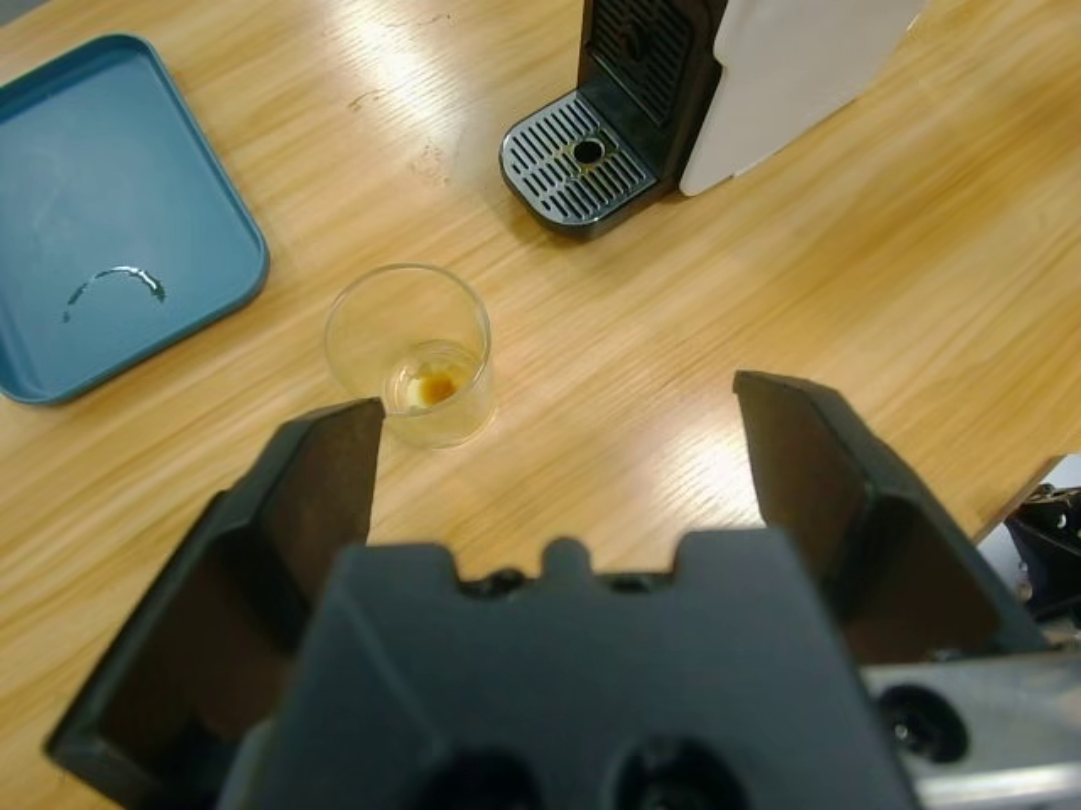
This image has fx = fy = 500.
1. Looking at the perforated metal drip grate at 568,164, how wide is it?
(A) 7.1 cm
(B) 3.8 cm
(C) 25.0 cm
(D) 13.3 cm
A
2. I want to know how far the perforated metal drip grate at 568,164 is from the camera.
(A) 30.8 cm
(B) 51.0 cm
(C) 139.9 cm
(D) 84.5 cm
A
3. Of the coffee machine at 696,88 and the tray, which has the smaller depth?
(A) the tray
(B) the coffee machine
B
